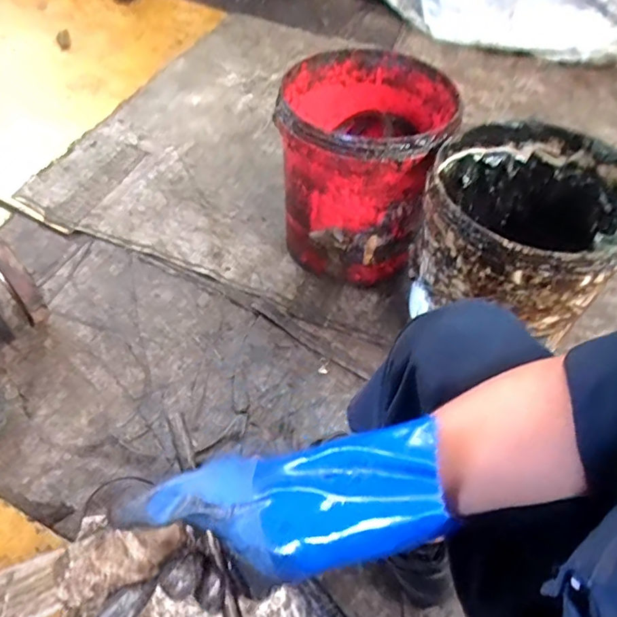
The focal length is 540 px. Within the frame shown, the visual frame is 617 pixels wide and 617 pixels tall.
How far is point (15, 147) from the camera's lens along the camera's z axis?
1330 mm

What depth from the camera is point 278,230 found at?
3.668ft

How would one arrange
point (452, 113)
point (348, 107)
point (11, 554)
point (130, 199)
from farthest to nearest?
point (130, 199) > point (348, 107) > point (452, 113) > point (11, 554)

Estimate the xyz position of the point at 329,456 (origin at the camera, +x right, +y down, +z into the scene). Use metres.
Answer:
(0.013, 0.090, 0.327)

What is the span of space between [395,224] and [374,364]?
0.244 meters

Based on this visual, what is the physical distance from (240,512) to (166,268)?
2.623ft

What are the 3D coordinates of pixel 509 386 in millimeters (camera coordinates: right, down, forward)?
(127, 49, 337)

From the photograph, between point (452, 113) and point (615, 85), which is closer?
point (452, 113)

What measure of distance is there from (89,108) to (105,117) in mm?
81

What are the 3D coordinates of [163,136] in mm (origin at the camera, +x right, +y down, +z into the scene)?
(-375, -444, 1385)

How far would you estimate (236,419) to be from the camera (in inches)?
33.66

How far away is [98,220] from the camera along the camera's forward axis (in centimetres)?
111.9

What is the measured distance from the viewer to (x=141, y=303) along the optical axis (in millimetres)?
998

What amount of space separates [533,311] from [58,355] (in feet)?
2.515

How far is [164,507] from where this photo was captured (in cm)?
31.8

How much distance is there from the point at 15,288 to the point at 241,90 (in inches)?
32.90

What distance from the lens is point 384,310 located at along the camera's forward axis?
100.1cm

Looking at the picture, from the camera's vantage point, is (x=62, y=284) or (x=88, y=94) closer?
(x=62, y=284)

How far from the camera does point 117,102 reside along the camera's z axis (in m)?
1.440

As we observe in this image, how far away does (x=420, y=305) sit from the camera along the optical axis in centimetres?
89.1

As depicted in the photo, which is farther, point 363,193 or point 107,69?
point 107,69

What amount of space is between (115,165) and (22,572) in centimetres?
106.1

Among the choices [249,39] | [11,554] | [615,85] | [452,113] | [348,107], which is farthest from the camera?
[249,39]
